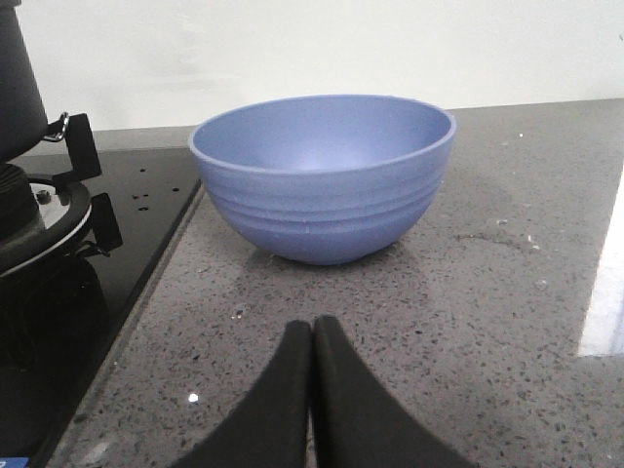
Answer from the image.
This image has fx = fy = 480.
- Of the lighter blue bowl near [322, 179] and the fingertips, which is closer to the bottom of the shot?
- the fingertips
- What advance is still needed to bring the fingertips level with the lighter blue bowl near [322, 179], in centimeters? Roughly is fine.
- 10 cm
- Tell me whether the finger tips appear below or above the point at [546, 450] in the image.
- above
